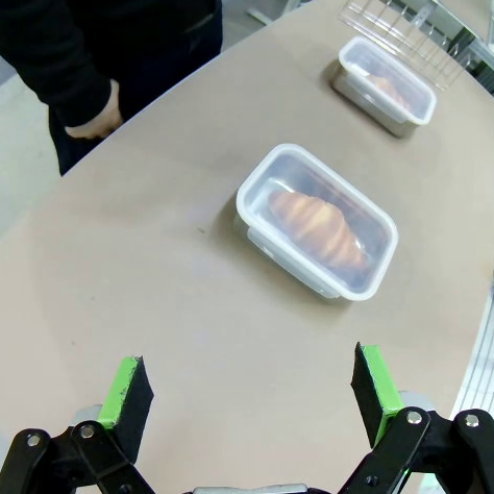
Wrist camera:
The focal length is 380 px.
distance from camera to the bread seen at (316,225)	0.438 meters
length of the container seen at (331,238)	0.191 meters
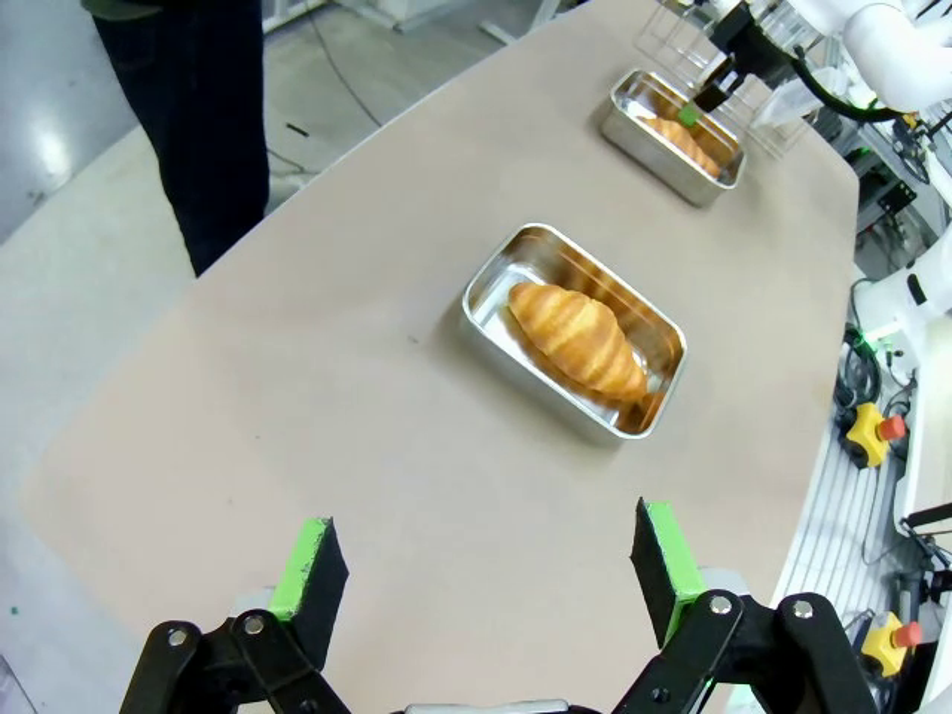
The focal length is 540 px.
distance from camera to the container seen at (537,253)	0.465 meters
length of the golden croissant-like bread seen at (570,326)	0.139 meters
